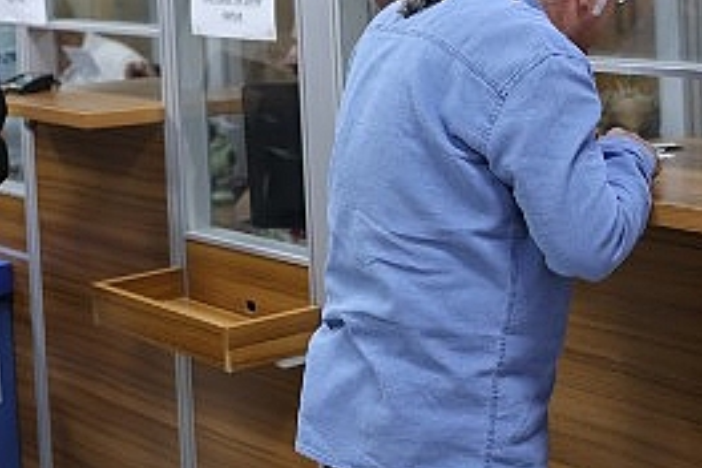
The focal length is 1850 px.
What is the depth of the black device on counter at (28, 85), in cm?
374.8
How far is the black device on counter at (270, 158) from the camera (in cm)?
329.3
